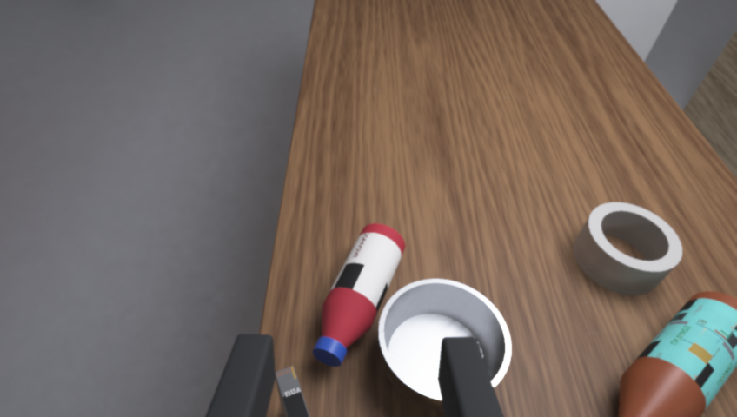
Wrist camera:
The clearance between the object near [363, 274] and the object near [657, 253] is 8.5 inches.
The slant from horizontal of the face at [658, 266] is 1 deg.
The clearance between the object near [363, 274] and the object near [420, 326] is 0.4 inches.
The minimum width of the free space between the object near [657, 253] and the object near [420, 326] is 6.4 inches.
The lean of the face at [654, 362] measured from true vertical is 48 deg.
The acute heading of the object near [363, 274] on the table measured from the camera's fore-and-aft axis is 17 deg.
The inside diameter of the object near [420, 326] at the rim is 4.5 inches.
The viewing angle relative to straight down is 43 deg.
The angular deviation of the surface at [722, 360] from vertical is 58 deg.
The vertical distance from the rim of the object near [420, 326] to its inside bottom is 1.8 inches.
